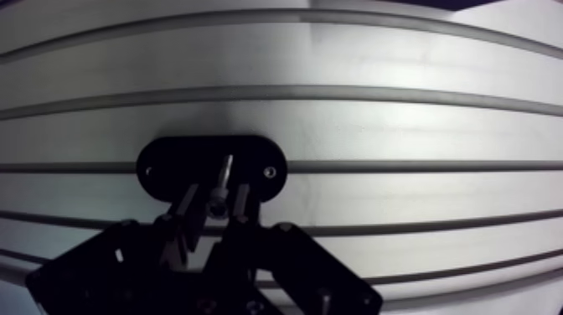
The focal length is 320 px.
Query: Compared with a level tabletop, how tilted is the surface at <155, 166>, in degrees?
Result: 7
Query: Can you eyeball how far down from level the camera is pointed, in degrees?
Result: 73
